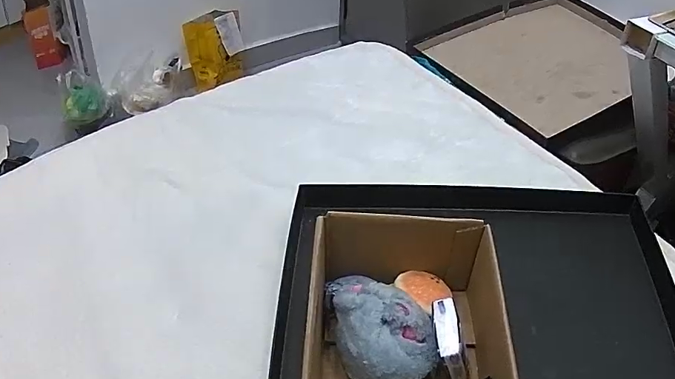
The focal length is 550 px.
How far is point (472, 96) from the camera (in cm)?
80.5
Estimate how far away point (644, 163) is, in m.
0.84
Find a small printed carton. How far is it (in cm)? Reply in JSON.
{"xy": [447, 330], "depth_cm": 41.8}
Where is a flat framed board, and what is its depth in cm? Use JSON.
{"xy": [533, 67], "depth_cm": 88.3}
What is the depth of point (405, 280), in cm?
49.5
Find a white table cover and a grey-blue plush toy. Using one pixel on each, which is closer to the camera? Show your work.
White table cover: pixel (96, 245), depth ≈ 55.4 cm
Grey-blue plush toy: pixel (381, 337), depth ≈ 42.1 cm
Compare the depths: 42.1 < 55.4
Closer: grey-blue plush toy
